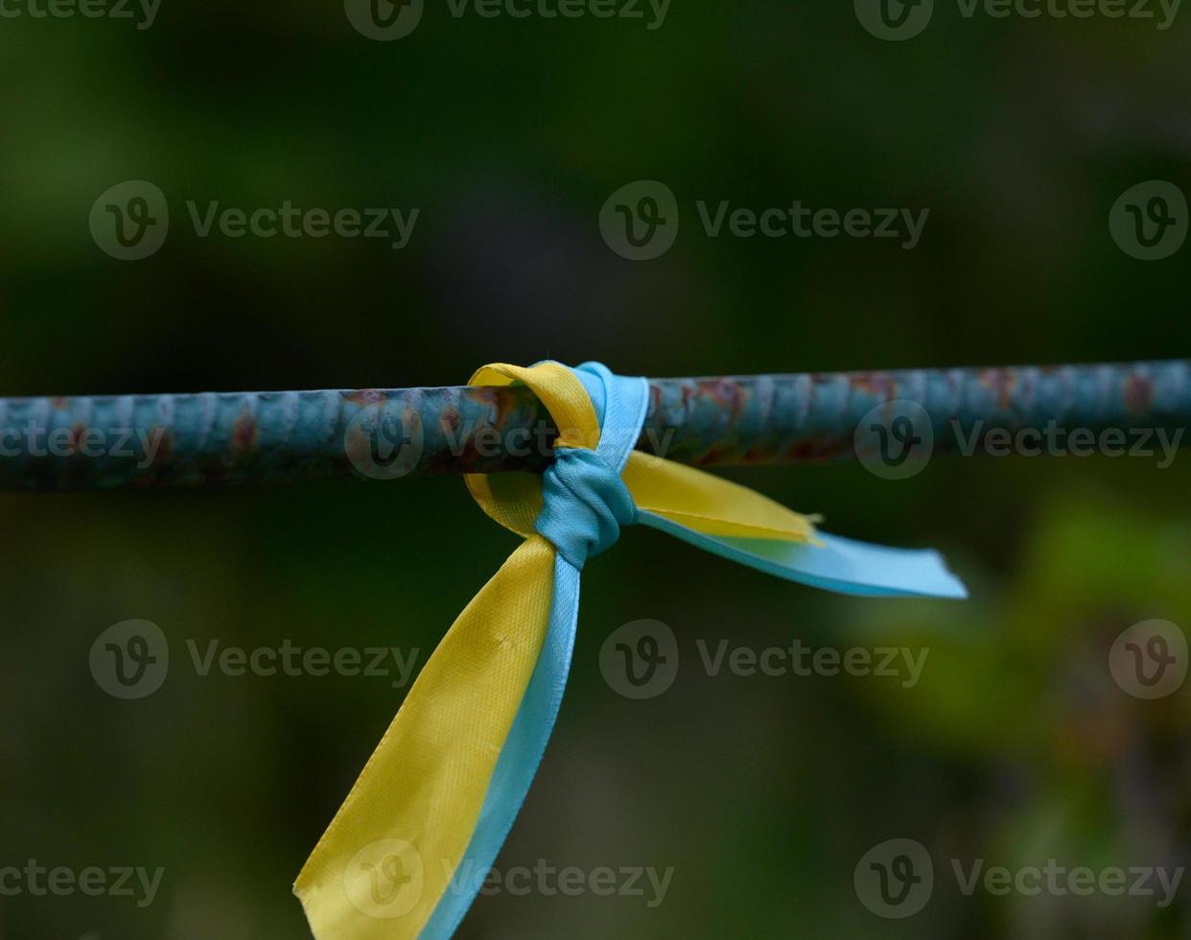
In this image, is the ribbon knot at (582, 505) narrower than 1 inch? yes
How far back from the lens is the ribbon knot at (582, 505)? 12 inches
Where along the depth axis is the ribbon tail at (515, 756), counting from the camera? 12 inches
